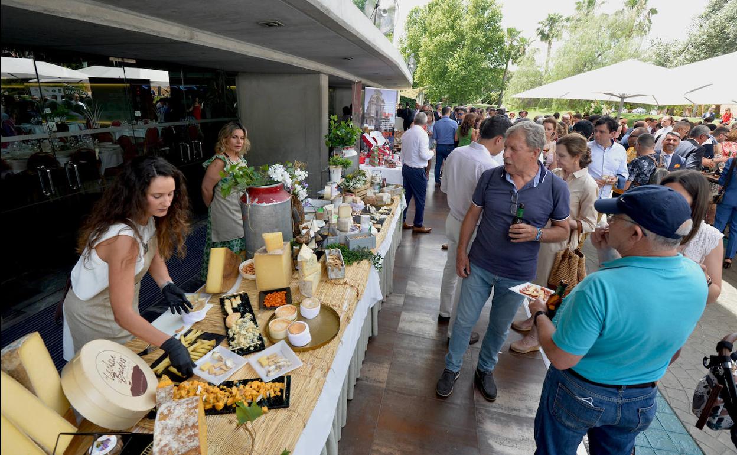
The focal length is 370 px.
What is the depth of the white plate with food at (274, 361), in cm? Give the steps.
Endpoints: (255, 371), (294, 352)
True size ~ 21.5 cm
Size in pixels = sqrt((294 - 255)**2 + (371 - 352)**2) = 43 px
Depth = focal length * true size / size in pixels = 370 * 21.5 / 43 = 185.0 cm
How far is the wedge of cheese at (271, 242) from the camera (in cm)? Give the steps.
Endpoints: (263, 242), (283, 242)
True size ~ 13.3 cm
Size in pixels = 283 - 263 = 20 px
Depth = focal length * true size / size in pixels = 370 * 13.3 / 20 = 246.1 cm
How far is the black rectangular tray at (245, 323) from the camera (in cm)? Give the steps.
Endpoints: (230, 294), (250, 354)
True size ~ 37.1 cm
Size in pixels = sqrt((250 - 230)**2 + (354 - 294)**2) = 63 px
Depth = focal length * true size / size in pixels = 370 * 37.1 / 63 = 217.9 cm
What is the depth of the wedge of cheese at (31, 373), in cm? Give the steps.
Endpoints: (23, 336), (63, 415)
True size ~ 30.7 cm
Size in pixels = sqrt((63 - 23)**2 + (415 - 336)**2) = 89 px
Depth = focal length * true size / size in pixels = 370 * 30.7 / 89 = 127.6 cm
